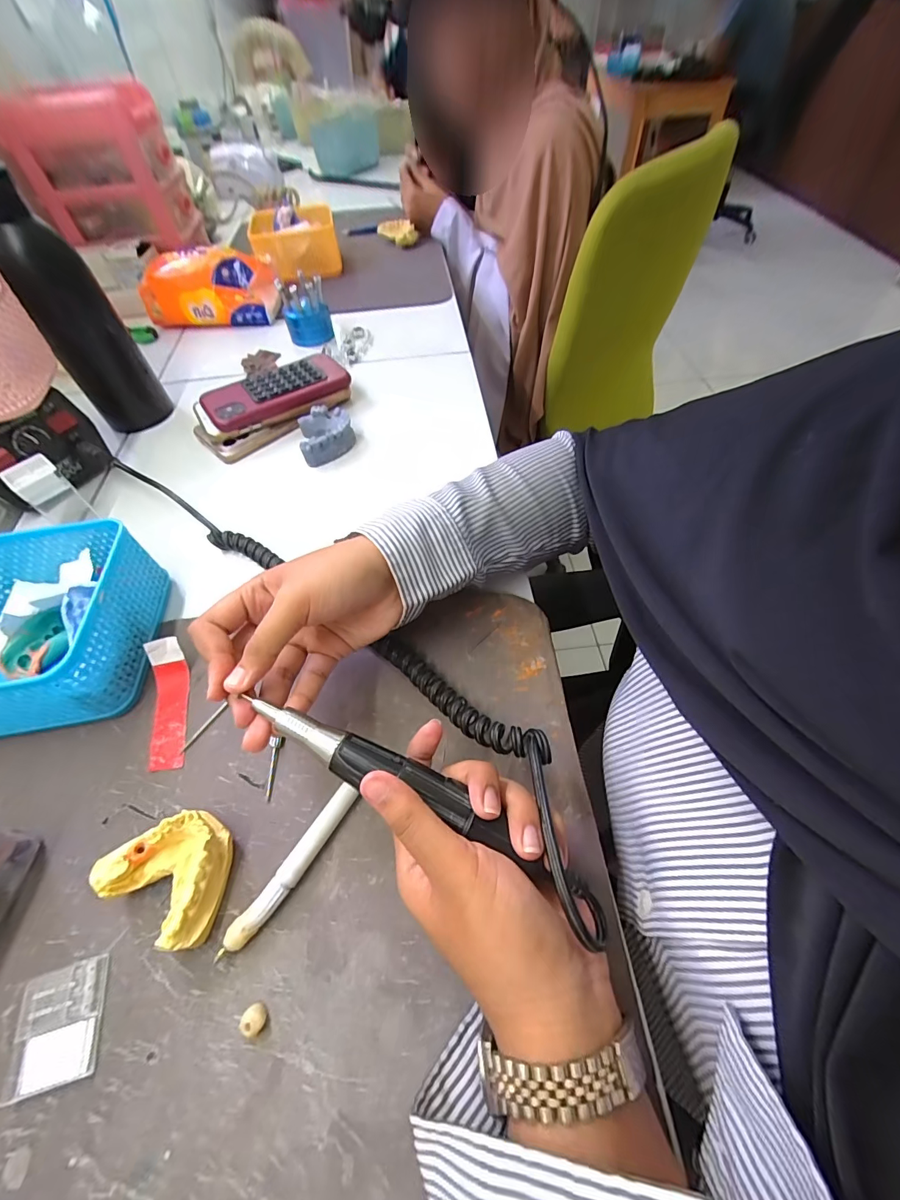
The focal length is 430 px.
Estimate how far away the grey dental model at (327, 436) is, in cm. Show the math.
Edge pixels: (321, 405), (321, 466)
Real span ≈ 6.3 cm
Span in pixels = 466 − 405 = 61 px
Distance = focal length × real span ÷ span in pixels = 430 × 6.3 ÷ 61 = 44.4 cm
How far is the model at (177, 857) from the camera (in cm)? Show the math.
Edge pixels: (233, 853), (154, 942)
Real span ≈ 6.2 cm
Span in pixels = √((233 − 154)² + (942 − 853)²) = 119 px
Distance = focal length × real span ÷ span in pixels = 430 × 6.2 ÷ 119 = 22.4 cm
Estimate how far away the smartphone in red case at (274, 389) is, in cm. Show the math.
Edge pixels: (208, 418), (347, 371)
Real span ≈ 15.7 cm
Span in pixels = √((347 − 208)² + (418 − 371)²) = 147 px
Distance = focal length × real span ÷ span in pixels = 430 × 15.7 ÷ 147 = 45.9 cm
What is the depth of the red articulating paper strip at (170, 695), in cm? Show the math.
Edge pixels: (166, 636), (171, 769)
Real span ≈ 8.7 cm
Span in pixels = √((171 − 166)² + (769 − 636)²) = 133 px
Distance = focal length × real span ÷ span in pixels = 430 × 8.7 ÷ 133 = 28.1 cm
